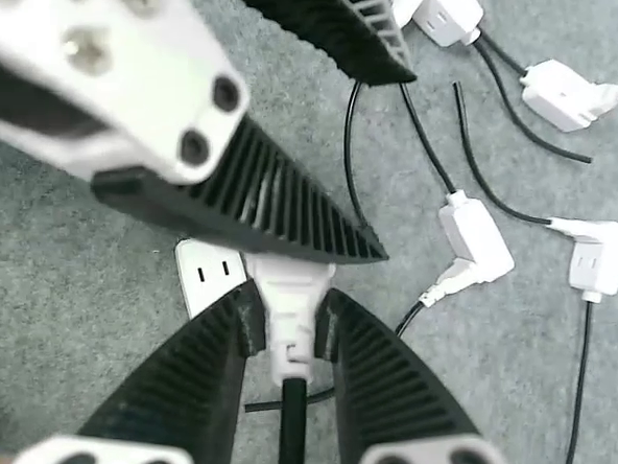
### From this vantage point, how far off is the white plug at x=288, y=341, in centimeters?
12.6 centimeters

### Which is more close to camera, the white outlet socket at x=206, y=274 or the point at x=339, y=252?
The point at x=339, y=252

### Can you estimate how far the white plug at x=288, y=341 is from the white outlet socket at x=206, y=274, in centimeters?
10.8 centimeters

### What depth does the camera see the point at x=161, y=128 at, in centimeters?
7.1 centimeters

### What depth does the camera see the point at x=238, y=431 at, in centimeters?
24.9 centimeters

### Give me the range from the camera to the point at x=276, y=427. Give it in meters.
0.256 meters

